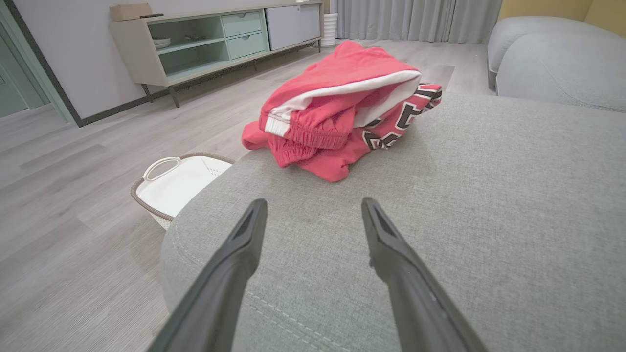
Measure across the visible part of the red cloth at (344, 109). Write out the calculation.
Real span ≈ 14.5 cm
Edges: (275, 158), (408, 65)
Span in pixels = √((408 − 275)² + (158 − 65)²) = 162 px
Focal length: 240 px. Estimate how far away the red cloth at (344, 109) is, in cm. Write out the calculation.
Depth = focal length × real span / span in pixels = 240 × 14.5 / 162 = 21.5 cm
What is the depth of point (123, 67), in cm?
148.1
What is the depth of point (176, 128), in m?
1.283
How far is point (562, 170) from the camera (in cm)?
20.6
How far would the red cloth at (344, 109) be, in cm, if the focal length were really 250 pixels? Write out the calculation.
Depth = focal length × real span / span in pixels = 250 × 14.5 / 162 = 22.4 cm
